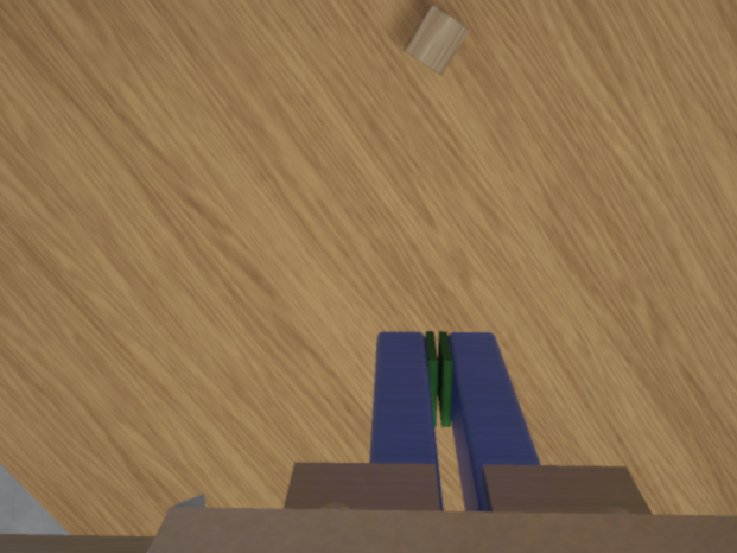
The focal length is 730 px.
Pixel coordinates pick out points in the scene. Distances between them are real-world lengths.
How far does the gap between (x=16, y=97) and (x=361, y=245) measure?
8.78 inches

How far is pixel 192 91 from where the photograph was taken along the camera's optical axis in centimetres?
42.8

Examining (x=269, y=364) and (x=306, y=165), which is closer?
(x=306, y=165)

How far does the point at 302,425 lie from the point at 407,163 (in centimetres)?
19.1

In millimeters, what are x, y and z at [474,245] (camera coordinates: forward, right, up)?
(453, 66, 20)

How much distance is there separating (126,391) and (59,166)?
6.02 inches

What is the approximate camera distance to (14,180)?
44.7cm

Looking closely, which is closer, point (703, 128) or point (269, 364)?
point (703, 128)

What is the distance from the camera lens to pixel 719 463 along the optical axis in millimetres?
497

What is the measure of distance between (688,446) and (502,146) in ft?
0.801

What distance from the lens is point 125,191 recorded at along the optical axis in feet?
1.468

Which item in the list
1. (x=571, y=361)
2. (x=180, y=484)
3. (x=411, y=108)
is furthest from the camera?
(x=180, y=484)

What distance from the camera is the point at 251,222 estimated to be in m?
0.452

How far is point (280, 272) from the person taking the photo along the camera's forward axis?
18.16 inches

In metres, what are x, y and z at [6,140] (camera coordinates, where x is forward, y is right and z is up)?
(0.439, -0.218, 0.082)

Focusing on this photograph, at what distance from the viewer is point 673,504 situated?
0.507 m

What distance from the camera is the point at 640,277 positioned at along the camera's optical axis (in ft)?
1.501
